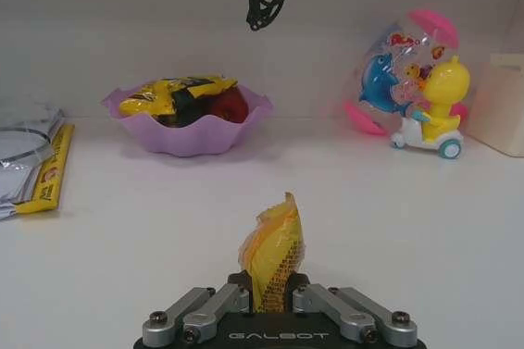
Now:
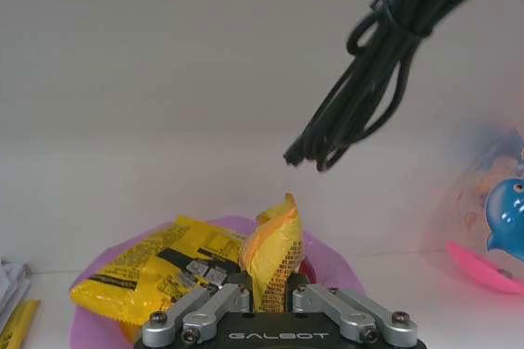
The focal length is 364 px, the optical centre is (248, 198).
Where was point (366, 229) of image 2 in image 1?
[295, 99]
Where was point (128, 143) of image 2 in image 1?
[132, 22]
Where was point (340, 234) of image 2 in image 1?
[277, 102]
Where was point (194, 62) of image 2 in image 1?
out of view
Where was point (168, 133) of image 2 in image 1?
[160, 17]
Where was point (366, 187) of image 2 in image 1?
[295, 67]
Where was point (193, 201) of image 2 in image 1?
[176, 69]
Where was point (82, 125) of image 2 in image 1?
[102, 7]
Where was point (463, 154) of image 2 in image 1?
[363, 47]
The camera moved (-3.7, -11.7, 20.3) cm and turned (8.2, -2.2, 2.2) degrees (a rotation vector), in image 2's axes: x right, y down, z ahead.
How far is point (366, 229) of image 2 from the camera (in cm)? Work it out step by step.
In image 1: (295, 99)
Lens distortion: small
With the camera's turn undone = (295, 99) rotated by (-8.2, 2.2, -2.2) degrees = (305, 151)
Disparity in y = 151 - 229 = -78 px
Pixels from centre = 151 - 198 = -47 px
Depth = (focal length * move down - pixels from centre * move ahead) / disparity = (364 * (-11.7) - (-47) * 20.3) / (-78) = (-4258.8 - (-954.1)) / (-78) = -3304.7 / (-78) = 42.4 cm
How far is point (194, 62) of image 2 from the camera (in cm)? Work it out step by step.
In image 1: out of view, so can't triangulate
Depth by eye: about 32.9 cm
